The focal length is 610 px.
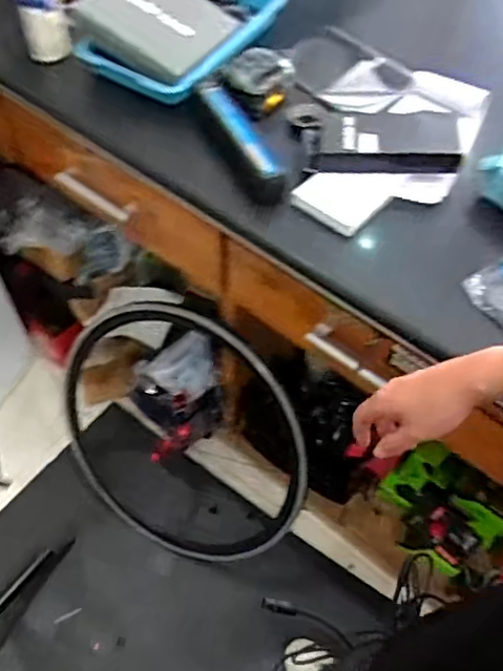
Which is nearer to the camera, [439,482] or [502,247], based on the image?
[502,247]

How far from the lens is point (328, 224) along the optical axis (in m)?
0.966

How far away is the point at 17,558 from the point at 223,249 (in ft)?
3.094

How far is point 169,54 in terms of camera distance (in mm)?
1136

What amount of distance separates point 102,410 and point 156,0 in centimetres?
93.9

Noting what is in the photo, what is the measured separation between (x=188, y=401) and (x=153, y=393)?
0.087 m

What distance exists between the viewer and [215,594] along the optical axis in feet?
4.599

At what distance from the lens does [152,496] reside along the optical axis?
1533mm

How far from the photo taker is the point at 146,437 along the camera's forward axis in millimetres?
1606

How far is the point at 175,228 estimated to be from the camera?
1011 millimetres

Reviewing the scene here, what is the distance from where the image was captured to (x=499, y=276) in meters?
0.884

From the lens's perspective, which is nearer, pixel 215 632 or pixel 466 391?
pixel 466 391

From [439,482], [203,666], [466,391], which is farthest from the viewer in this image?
[439,482]

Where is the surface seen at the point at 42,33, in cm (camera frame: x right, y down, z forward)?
(-37.2, -51.3, 113.0)

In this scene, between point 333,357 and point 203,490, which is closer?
point 333,357

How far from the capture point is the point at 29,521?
142.7 cm

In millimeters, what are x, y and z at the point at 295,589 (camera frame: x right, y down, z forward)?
(102, 617, 1416)

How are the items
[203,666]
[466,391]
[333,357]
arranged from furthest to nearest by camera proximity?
[203,666]
[333,357]
[466,391]

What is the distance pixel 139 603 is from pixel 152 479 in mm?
316

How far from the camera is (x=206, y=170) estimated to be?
3.194ft

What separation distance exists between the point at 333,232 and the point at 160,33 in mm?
470

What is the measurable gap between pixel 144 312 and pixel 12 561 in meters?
0.706

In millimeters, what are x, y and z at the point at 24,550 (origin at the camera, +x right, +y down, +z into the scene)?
(-564, 536, 1401)
